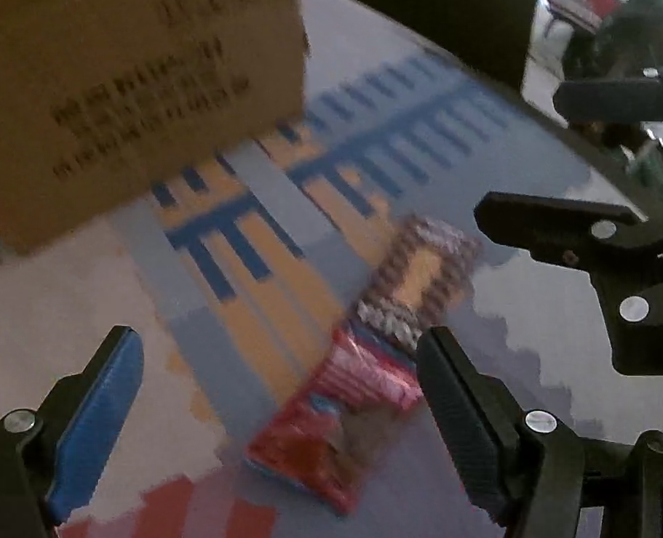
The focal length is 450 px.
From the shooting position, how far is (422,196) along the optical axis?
281 millimetres

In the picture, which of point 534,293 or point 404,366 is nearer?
point 404,366

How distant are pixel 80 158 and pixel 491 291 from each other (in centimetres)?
24.9

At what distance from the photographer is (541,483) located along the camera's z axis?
6.4 cm

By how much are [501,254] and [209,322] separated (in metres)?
0.17

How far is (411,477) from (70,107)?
25.2 cm

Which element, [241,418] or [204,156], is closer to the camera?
[241,418]

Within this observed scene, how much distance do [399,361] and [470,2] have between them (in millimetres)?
651

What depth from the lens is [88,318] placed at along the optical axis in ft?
0.75

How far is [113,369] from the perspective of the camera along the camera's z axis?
0.304ft

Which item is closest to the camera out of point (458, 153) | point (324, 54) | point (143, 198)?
point (143, 198)

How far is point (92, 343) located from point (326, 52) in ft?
1.02

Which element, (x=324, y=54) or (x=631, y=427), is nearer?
(x=631, y=427)

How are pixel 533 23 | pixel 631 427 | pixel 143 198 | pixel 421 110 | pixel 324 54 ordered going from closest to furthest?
pixel 631 427 < pixel 143 198 < pixel 421 110 < pixel 324 54 < pixel 533 23

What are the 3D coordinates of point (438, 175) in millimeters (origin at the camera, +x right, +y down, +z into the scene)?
(73, -61, 292)

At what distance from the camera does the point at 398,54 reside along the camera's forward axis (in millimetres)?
370

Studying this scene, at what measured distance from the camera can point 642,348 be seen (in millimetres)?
78

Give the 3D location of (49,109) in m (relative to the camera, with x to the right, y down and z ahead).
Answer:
(-0.144, -0.080, 0.187)

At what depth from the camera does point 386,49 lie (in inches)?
14.77

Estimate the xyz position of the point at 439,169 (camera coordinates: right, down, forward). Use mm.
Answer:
(75, -67, 295)

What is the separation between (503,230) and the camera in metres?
0.13

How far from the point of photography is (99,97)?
0.20m

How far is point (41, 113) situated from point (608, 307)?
0.25 meters
